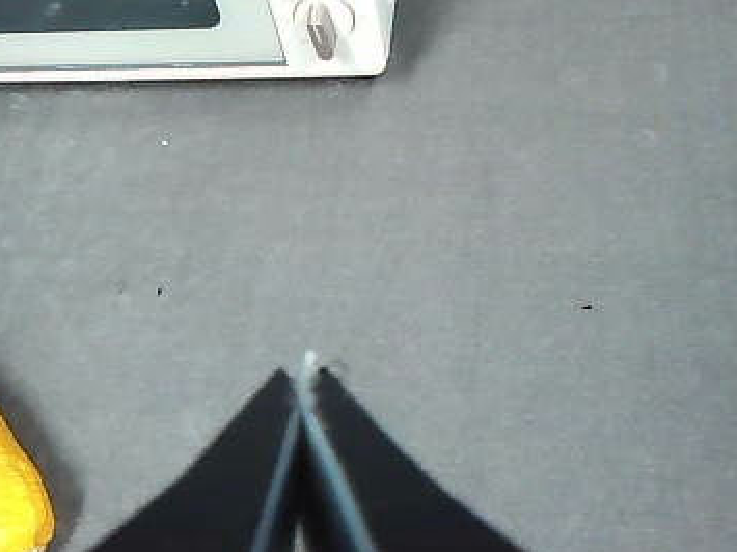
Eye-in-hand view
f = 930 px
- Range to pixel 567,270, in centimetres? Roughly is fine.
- 53 cm
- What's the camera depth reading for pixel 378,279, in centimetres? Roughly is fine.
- 55 cm
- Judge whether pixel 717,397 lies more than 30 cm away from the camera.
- yes
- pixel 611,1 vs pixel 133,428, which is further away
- pixel 611,1
